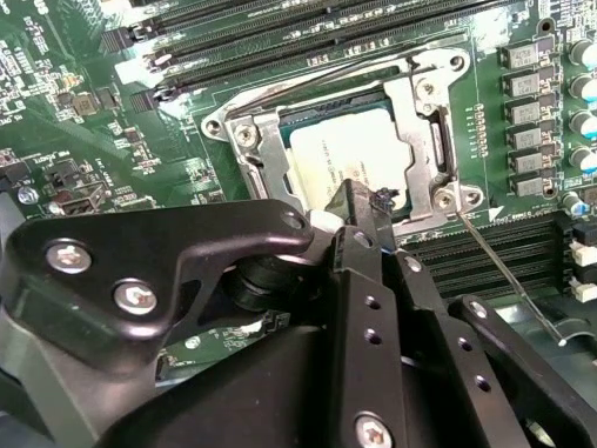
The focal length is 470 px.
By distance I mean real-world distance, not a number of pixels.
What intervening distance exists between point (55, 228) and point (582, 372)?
197 millimetres

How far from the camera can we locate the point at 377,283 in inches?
3.94

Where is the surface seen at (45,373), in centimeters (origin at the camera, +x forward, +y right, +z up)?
(6.8, -3.6, -2.1)

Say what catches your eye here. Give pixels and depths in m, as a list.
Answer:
- small silvery-grey square cpu [339, 159]: 0.178 m

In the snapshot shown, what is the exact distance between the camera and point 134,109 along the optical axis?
182mm

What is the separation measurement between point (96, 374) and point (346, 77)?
0.443 feet

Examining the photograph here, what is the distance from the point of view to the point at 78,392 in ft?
0.21

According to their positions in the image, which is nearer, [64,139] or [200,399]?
[200,399]

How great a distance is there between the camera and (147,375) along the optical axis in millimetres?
72

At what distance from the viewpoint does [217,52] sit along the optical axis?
167mm

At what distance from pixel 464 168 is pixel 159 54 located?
0.12 m

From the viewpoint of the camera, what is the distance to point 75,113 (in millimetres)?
185

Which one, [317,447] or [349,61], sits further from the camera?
[349,61]

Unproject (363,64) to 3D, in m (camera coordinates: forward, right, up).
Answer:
(0.168, 0.024, 0.058)

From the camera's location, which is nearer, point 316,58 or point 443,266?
point 316,58

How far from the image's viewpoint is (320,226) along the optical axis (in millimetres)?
128

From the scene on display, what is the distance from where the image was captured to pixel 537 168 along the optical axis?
17.7cm

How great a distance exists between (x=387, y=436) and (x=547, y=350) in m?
0.17
